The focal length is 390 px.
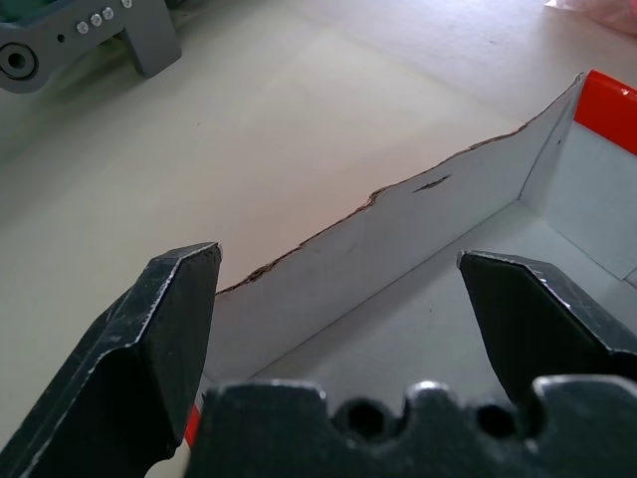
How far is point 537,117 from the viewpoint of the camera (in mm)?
153

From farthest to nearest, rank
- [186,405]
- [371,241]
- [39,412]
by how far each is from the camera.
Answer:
[371,241]
[186,405]
[39,412]

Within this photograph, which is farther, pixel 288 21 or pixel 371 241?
pixel 288 21

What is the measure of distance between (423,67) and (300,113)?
9.5 cm

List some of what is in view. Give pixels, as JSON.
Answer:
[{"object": "box", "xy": [438, 309]}]

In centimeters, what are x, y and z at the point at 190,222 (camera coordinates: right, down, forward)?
(-6.3, -0.8, 19.7)

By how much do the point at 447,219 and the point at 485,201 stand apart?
25 millimetres

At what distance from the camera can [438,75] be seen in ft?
0.85

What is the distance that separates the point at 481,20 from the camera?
0.30 meters

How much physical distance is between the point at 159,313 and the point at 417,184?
0.331ft

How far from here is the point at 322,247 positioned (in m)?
0.12

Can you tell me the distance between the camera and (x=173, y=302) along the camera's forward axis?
0.07 m

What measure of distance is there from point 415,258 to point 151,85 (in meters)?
0.22

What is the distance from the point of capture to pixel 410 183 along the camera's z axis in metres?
0.13

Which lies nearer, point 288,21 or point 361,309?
point 361,309

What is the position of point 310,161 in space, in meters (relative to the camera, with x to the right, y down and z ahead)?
(-0.003, -0.043, 0.218)

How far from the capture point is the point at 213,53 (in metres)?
0.29

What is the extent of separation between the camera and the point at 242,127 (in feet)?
0.78
